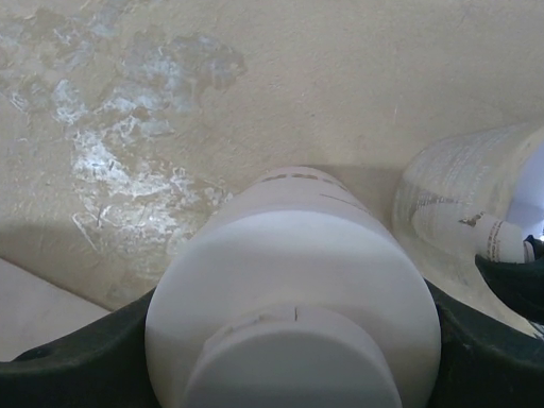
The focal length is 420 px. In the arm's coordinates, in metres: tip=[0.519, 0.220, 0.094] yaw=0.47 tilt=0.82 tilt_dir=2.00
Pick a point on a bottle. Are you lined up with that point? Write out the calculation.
Bottle: at (293, 335)
Going straight down, the gripper lands at: (296, 274)
Error right in the picture ~ -0.003 m
Error up in the picture ~ 0.004 m
Picture right, in the arm's axes = (cos(yaw), sin(yaw)) = (cos(0.47), sin(0.47)) = (0.892, 0.453)
Picture up, in the arm's axes = (-sin(yaw), cos(yaw)) = (-0.453, 0.892)
Move = error right * picture right + error up * picture up = -0.003 * (0.892, 0.453) + 0.004 * (-0.453, 0.892) = (-0.004, 0.002) m
New position = tip + move = (0.519, 0.220) + (-0.004, 0.002) = (0.515, 0.222) m
Distance to move = sqrt((-0.004)**2 + 0.002**2) = 0.004 m
Lined up (within 0.02 m)? 0.004 < 0.02, so yes
